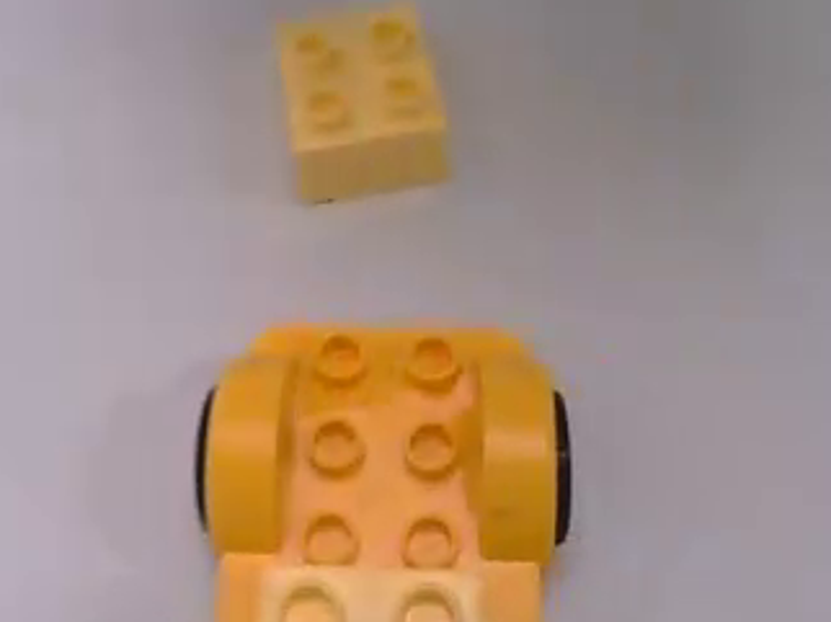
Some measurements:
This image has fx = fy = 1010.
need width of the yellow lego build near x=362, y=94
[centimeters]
3.1 centimeters
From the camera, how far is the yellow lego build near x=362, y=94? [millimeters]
It's about 211 millimeters away.
